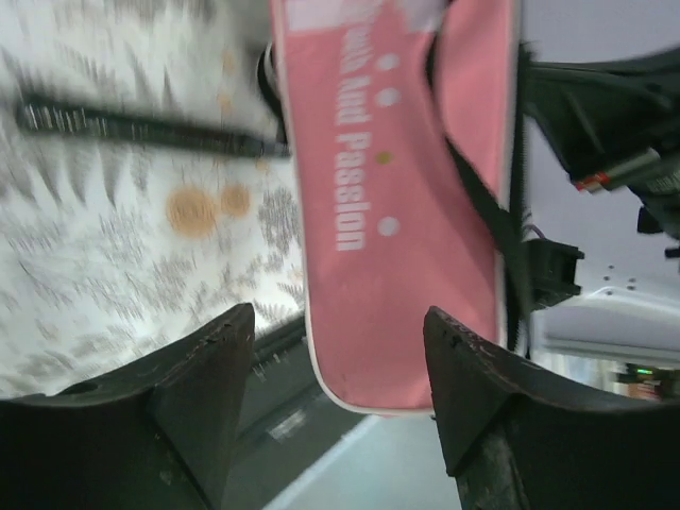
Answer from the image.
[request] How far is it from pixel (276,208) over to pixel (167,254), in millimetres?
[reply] 109 millimetres
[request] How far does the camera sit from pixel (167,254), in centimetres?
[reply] 30.3 centimetres
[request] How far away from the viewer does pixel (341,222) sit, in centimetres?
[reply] 22.4 centimetres
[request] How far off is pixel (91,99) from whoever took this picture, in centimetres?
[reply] 26.9 centimetres
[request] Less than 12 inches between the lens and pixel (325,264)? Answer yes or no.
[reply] Yes
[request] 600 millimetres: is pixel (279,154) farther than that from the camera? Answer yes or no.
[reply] No
